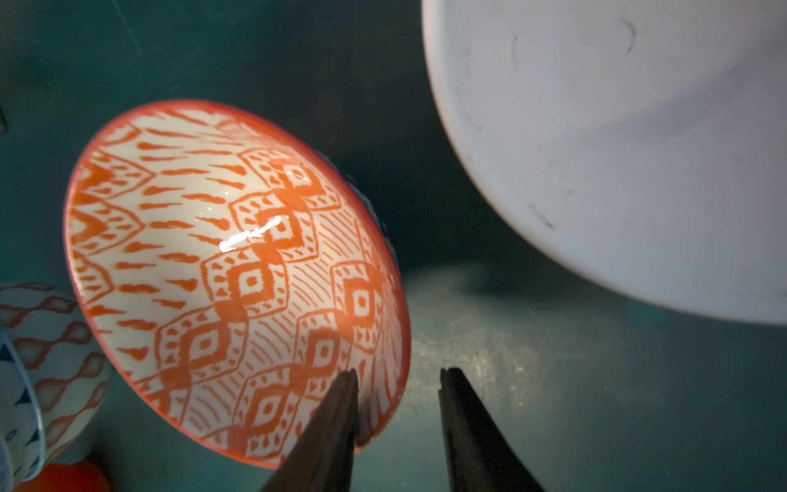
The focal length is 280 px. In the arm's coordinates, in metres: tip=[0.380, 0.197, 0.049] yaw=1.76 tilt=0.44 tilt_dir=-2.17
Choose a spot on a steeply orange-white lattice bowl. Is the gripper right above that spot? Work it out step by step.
Steeply orange-white lattice bowl: at (233, 265)
Going straight down, the gripper lands at: (406, 396)
Offset right in the picture ≈ -0.084 m
Offset up in the picture ≈ 0.033 m
Picture right, in the arm's axes = (cos(yaw), sin(yaw)) = (cos(1.76), sin(1.76)) = (-0.188, 0.982)
Picture up, in the arm's axes = (-sin(yaw), cos(yaw)) = (-0.982, -0.188)
Move = offset right · picture right + offset up · picture up = -0.084 · (-0.188, 0.982) + 0.033 · (-0.982, -0.188) = (-0.017, -0.089) m
New position = tip + move = (0.380, 0.197) + (-0.017, -0.089) = (0.363, 0.108) m
Length of the move = √((-0.017)² + (-0.089)²) = 0.091 m
Lined up (within 0.02 m)? 0.091 ≥ 0.02, so no
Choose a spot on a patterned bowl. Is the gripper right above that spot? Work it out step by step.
Patterned bowl: at (64, 359)
Going straight down, the gripper lands at: (406, 396)
Offset right in the picture ≈ -0.200 m
Offset up in the picture ≈ -0.026 m, ignoring height (the point only appears above the landing spot because of the viewpoint)
Picture right, in the arm's axes = (cos(yaw), sin(yaw)) = (cos(1.76), sin(1.76)) = (-0.188, 0.982)
Picture up, in the arm's axes = (-sin(yaw), cos(yaw)) = (-0.982, -0.188)
Move = offset right · picture right + offset up · picture up = -0.200 · (-0.188, 0.982) + (-0.026) · (-0.982, -0.188) = (0.063, -0.192) m
New position = tip + move = (0.380, 0.197) + (0.063, -0.192) = (0.443, 0.005) m
Length of the move = √(0.063² + (-0.192)²) = 0.202 m
Lined up (within 0.02 m)? 0.202 ≥ 0.02, so no
